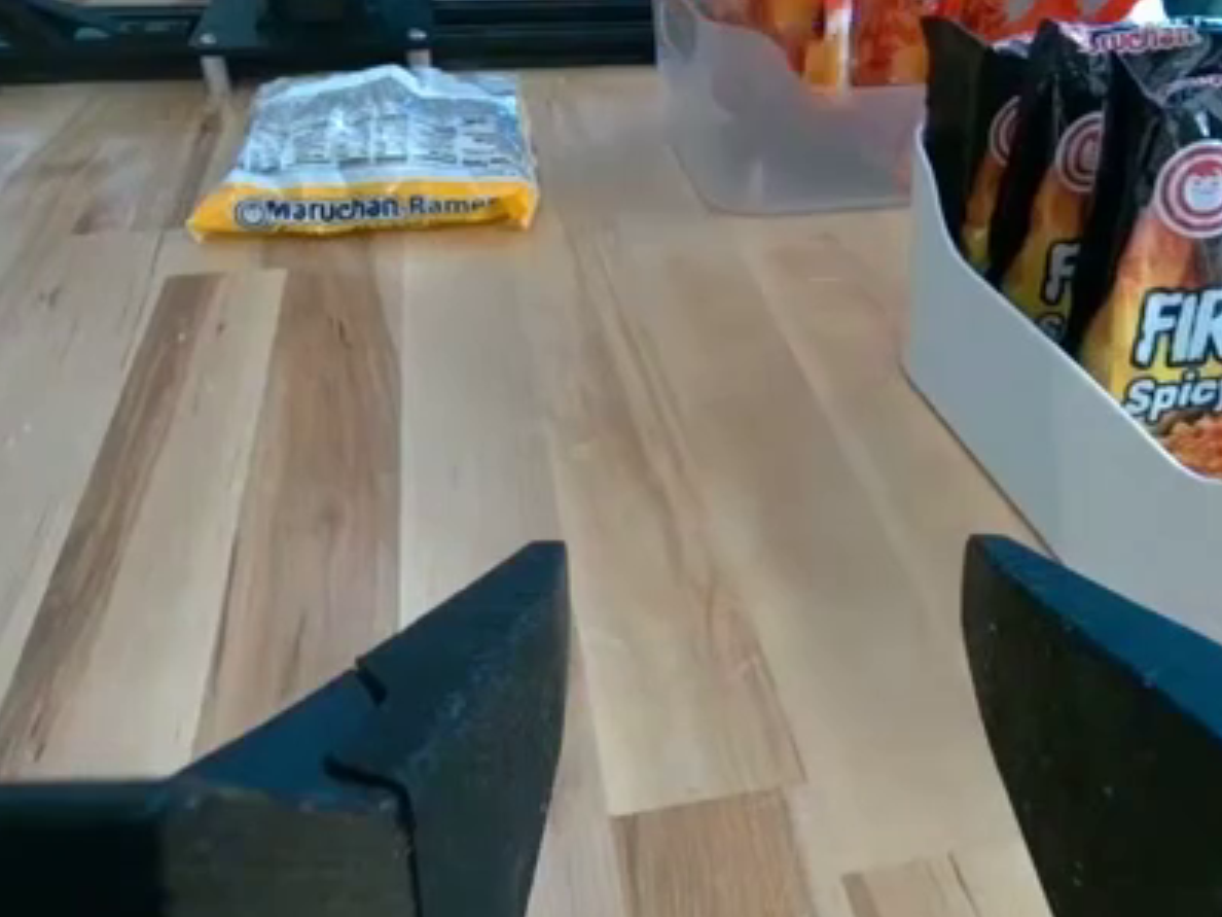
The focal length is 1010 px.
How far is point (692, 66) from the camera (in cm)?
44.4
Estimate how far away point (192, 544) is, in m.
0.268
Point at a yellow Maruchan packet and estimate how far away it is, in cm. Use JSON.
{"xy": [387, 146], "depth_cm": 41.1}
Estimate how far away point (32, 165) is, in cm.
45.3
